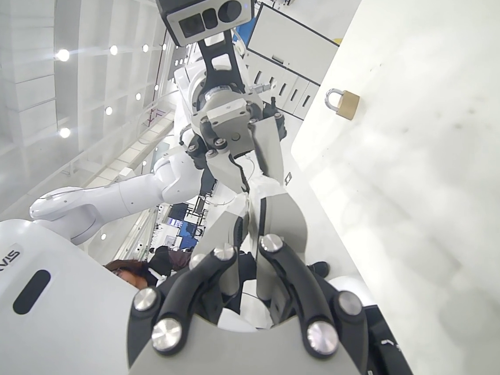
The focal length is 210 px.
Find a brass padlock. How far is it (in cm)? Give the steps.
Location: (345, 109)
Edges: (336, 113), (346, 91)
Size in pixels = √((346 - 336)² + (113 - 91)²) = 24 px
True size ≈ 4.1 cm
Distance = focal length × true size / size in pixels = 210 × 4.1 / 24 = 35.9 cm
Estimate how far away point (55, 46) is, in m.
3.015
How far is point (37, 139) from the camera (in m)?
3.340
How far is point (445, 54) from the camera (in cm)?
22.7
